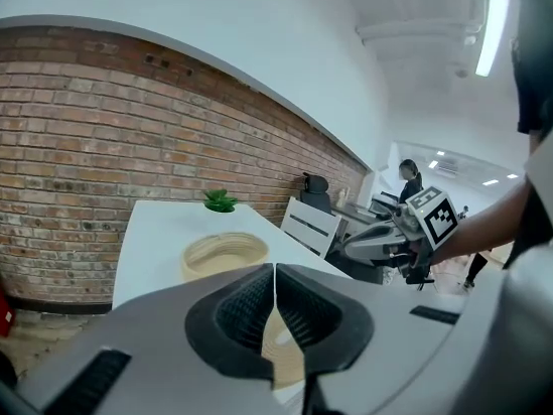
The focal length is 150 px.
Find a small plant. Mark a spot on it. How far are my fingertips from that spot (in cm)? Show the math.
Where the fingertips would meet: at (283, 257), depth ≈ 11.0 cm
Small plant: at (217, 201), depth ≈ 49.1 cm
Forward = object depth - fingertip depth = 49.1 - 11.0 = 38.1 cm
Right of the fingertips ≈ -19.5 cm
Down from the fingertips ≈ -0.4 cm
Total distance = √(forward² + right² + down²) = √(38.1² + (-19.5)² + (-0.4)²) = 42.8 cm
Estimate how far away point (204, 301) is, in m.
0.054
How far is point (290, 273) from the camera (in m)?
0.088
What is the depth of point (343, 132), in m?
1.395
